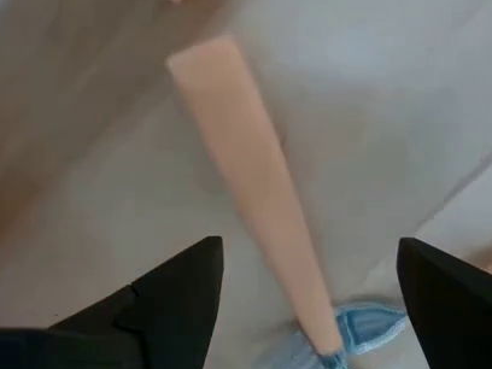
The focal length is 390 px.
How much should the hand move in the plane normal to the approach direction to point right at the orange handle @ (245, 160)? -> 0.8 in left and 0.9 in up
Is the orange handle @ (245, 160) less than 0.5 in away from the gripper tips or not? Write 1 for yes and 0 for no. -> 0
